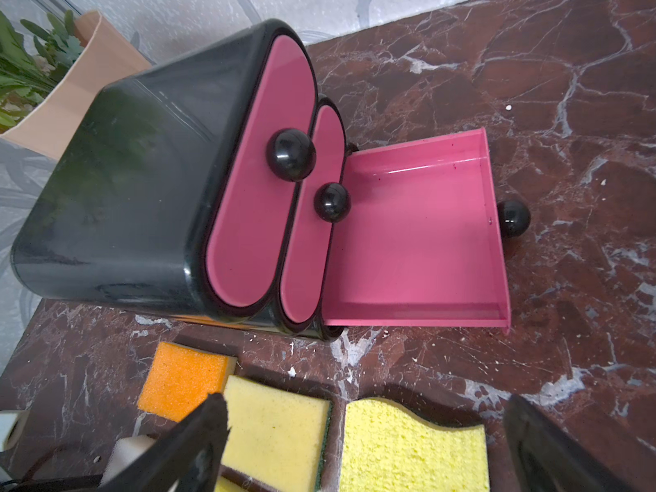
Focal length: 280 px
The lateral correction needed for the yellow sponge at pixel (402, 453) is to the right.
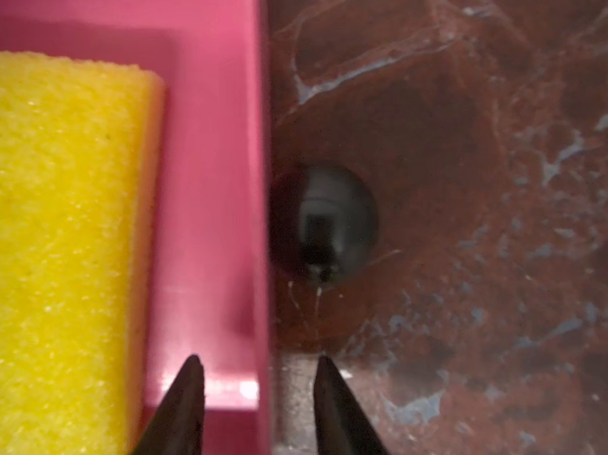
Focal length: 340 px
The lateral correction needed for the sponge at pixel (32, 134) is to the left.
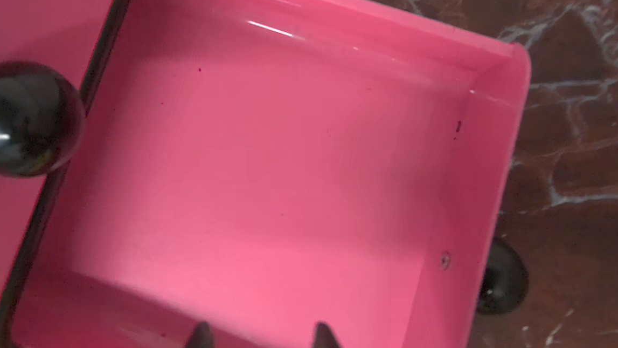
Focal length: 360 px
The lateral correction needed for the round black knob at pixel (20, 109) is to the left.
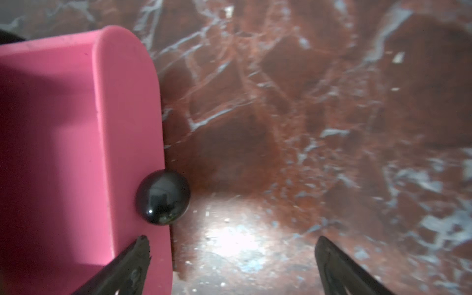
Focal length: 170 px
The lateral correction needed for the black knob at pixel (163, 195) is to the left.
